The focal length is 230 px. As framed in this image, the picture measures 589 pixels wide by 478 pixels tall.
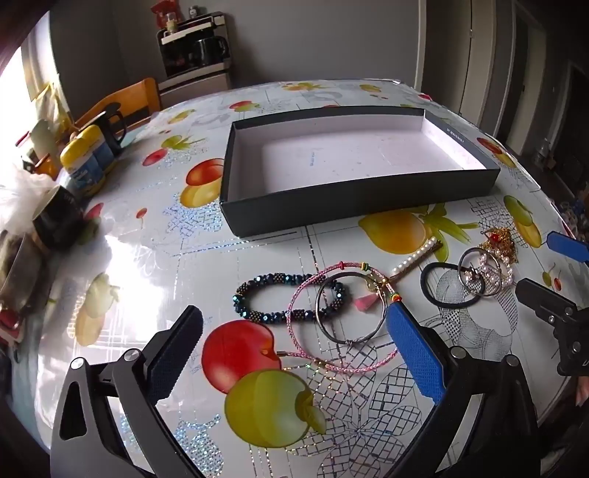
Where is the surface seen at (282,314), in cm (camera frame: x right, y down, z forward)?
(-0.8, 4.6, 14.0)

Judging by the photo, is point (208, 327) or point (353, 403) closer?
point (353, 403)

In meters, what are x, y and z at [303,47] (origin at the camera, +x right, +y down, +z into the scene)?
(0.050, -1.185, 0.995)

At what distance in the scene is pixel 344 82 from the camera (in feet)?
1.67

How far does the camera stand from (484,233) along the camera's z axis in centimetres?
16.7

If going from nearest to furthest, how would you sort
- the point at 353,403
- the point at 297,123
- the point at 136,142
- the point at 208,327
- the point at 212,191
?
the point at 353,403 → the point at 208,327 → the point at 212,191 → the point at 297,123 → the point at 136,142

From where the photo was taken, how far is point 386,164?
0.23 m

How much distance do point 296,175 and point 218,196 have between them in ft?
0.28

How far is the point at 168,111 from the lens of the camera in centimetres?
50.4

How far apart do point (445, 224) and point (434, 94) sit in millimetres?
2248

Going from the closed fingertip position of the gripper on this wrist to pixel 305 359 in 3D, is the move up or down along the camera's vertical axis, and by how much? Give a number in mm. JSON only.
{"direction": "down", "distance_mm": 36}

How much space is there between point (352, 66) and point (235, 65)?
2.450ft

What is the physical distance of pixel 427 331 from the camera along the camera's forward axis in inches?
2.98

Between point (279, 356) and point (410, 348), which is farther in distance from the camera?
point (279, 356)

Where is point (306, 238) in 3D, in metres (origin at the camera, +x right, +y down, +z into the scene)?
(0.009, -0.004, 0.183)

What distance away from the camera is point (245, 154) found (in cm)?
26.9

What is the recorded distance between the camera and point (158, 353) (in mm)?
65

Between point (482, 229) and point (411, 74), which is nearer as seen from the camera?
point (482, 229)

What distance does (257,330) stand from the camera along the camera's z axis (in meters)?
0.14

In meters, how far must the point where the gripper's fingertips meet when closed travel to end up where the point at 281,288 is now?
0.03

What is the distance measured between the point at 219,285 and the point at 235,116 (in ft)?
1.17

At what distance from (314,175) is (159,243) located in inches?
6.77

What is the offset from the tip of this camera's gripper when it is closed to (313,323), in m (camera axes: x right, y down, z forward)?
(0.012, 0.017, 0.009)

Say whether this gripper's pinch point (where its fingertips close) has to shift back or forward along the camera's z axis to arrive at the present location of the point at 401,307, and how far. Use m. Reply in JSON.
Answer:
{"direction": "back", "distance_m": 0.036}

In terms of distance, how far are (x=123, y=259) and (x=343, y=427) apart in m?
0.24

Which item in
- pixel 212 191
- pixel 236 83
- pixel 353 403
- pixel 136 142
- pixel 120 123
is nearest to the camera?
pixel 353 403

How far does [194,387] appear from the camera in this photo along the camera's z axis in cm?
11.5
